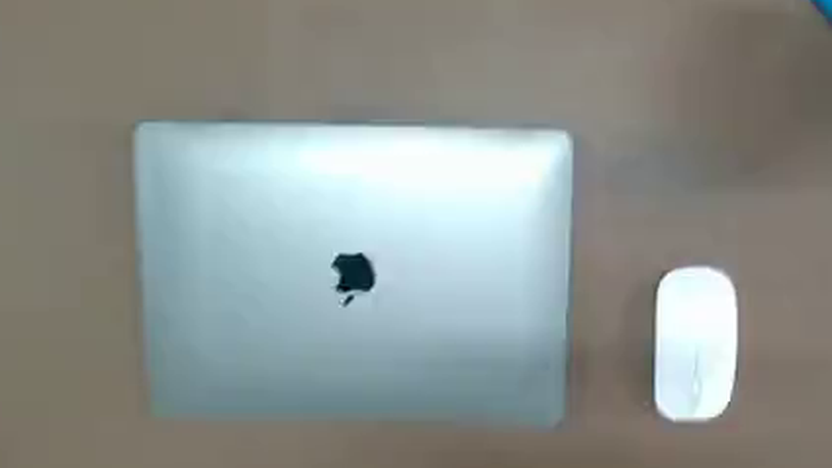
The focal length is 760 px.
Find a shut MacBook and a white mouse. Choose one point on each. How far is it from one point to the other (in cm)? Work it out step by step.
Shut MacBook: at (357, 275), depth ≈ 54.0 cm
White mouse: at (697, 345), depth ≈ 54.9 cm
Offset across the image ≈ 25.0 cm
Depth offset = 54.9 - 54.0 = 0.9 cm
Straight-line distance = √(offset across the image² + depth offset²) = √(25.0² + 0.9²) = 25.0 cm
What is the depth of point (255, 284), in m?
0.540
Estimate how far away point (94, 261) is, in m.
0.543
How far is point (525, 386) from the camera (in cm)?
55.6
